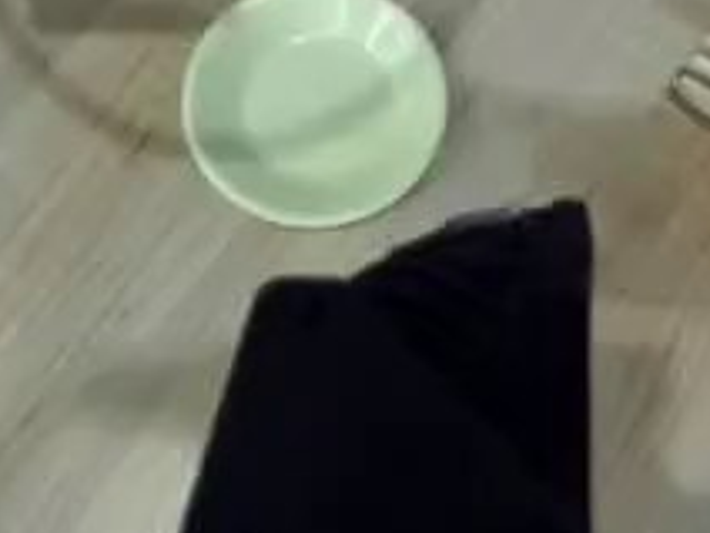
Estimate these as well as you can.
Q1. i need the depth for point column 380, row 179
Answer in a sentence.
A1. Point column 380, row 179 has a depth from the camera of 14.9 in.

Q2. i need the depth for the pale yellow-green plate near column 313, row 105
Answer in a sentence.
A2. The pale yellow-green plate near column 313, row 105 has a depth from the camera of 15.2 in.

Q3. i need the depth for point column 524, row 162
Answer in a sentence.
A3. Point column 524, row 162 has a depth from the camera of 15.2 in.

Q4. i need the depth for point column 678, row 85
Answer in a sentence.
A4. Point column 678, row 85 has a depth from the camera of 15.0 in.

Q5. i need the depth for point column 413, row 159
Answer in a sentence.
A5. Point column 413, row 159 has a depth from the camera of 14.8 in.

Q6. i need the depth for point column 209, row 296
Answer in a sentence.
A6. Point column 209, row 296 has a depth from the camera of 15.1 in.

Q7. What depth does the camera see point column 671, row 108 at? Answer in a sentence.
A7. In this image, the depth of point column 671, row 108 is roughly 15.2 in.

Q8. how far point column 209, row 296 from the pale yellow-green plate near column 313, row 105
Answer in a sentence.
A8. Measured in 3D, the distance from point column 209, row 296 to the pale yellow-green plate near column 313, row 105 is 2.6 in.

